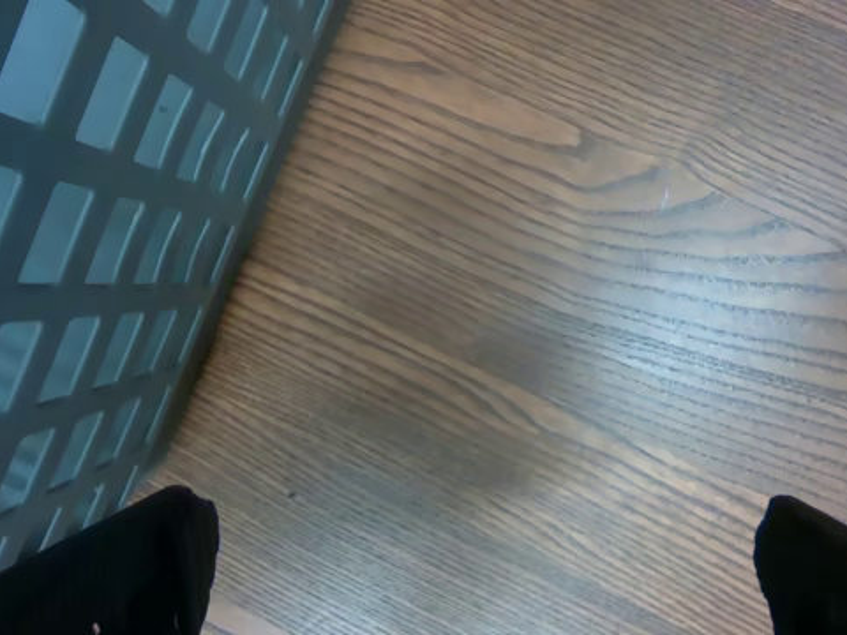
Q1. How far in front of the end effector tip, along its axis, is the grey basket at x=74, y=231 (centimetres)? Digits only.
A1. 6.8

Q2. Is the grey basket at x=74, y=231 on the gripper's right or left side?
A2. left

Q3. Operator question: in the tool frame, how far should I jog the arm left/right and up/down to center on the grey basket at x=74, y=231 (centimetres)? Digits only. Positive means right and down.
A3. (-10.2, -2.9)

